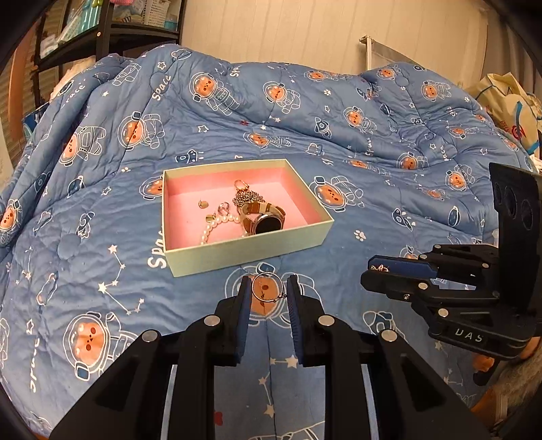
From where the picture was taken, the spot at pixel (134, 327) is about 154 millimetres away.
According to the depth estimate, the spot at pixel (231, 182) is 328 millimetres from the camera.
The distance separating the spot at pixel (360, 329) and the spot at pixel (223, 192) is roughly 273 millimetres.
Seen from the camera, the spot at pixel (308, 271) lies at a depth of 246 millimetres.
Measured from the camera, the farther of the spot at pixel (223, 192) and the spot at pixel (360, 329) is the spot at pixel (223, 192).
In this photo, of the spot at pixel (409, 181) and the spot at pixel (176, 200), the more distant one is the spot at pixel (409, 181).
